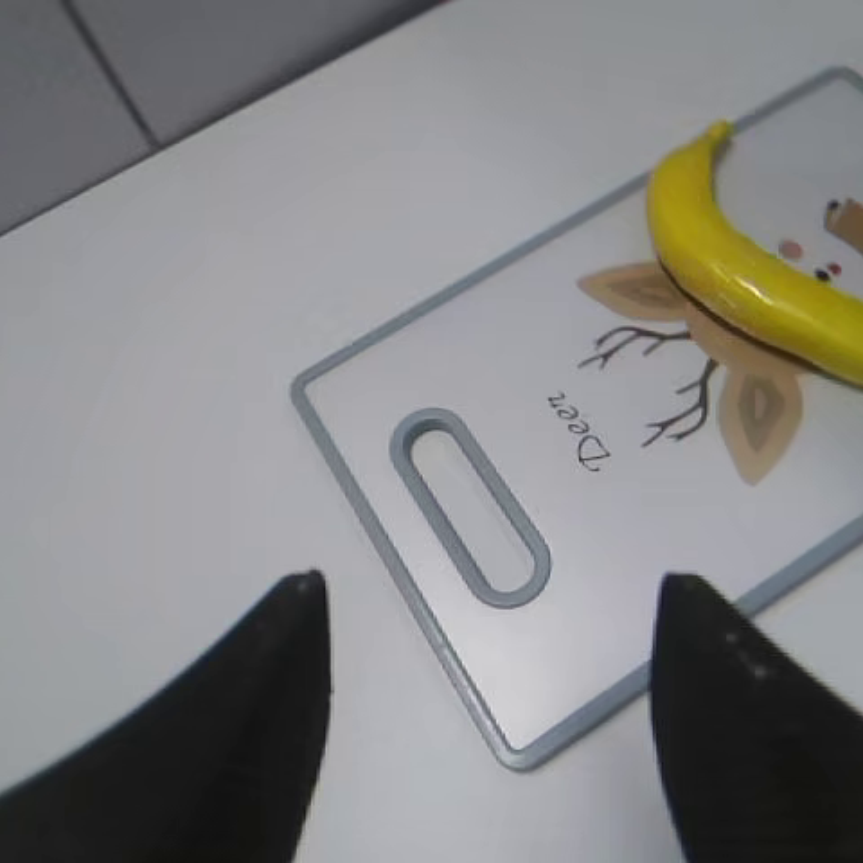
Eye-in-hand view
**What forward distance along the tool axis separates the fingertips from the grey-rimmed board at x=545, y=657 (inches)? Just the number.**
8.6

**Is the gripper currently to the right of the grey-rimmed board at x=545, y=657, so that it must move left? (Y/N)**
N

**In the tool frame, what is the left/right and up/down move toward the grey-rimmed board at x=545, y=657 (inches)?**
right 1.1, then down 6.4

